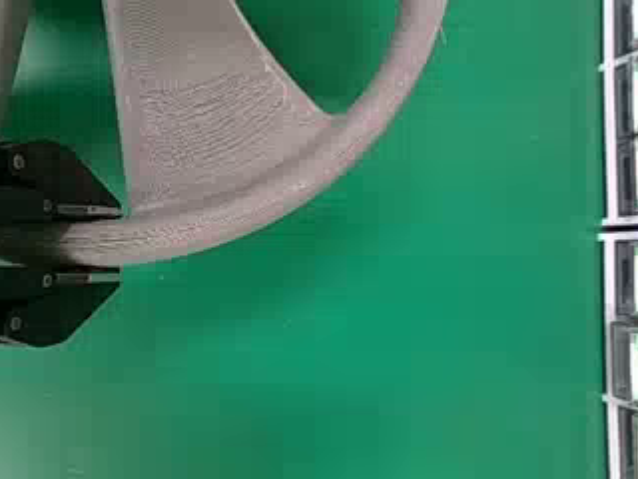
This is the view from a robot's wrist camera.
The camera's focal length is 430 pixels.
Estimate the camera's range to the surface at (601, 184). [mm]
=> 456 mm.
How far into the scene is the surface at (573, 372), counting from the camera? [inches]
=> 16.8 in.
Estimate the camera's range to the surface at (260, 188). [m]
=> 0.142 m.
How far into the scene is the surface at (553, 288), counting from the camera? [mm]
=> 424 mm.
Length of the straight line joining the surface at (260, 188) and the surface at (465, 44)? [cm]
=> 34.9 cm.
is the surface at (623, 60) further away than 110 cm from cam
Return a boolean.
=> False
